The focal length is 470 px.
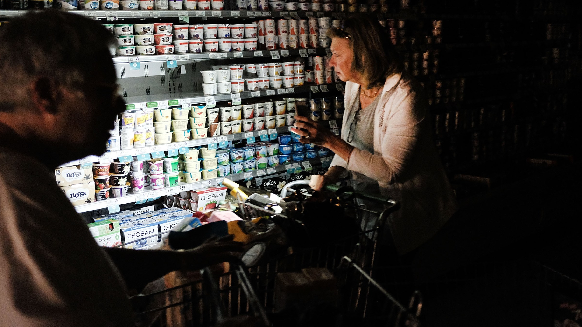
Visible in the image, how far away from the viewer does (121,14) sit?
2.76m

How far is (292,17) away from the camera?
11.8ft

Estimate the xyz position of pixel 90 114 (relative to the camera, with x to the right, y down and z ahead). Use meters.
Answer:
(-0.36, -0.09, 0.83)

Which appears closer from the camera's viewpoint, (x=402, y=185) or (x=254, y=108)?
(x=402, y=185)

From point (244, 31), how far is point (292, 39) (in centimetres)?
38

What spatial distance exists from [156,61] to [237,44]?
579 millimetres

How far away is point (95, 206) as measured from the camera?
2881 mm

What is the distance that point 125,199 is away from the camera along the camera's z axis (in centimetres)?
303

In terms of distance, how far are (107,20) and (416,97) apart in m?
1.90

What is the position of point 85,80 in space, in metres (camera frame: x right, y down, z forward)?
(-0.35, -0.14, 0.80)

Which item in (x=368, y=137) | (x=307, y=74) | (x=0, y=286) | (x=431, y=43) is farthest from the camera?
(x=431, y=43)

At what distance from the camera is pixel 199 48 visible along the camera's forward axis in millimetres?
3163

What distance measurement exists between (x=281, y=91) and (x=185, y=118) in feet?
2.57

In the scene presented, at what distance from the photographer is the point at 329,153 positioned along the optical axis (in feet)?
13.1

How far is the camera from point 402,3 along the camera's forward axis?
4.23 m

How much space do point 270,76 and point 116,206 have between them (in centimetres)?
146

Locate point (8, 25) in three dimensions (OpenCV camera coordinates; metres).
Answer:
(-0.48, -0.23, 0.78)

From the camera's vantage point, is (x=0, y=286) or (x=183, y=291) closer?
(x=0, y=286)

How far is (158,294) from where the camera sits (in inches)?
57.9

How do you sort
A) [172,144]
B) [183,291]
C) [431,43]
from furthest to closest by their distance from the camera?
[431,43], [172,144], [183,291]

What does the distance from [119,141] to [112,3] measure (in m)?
0.82

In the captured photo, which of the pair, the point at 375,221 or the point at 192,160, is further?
the point at 192,160

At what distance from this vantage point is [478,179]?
4.66 meters
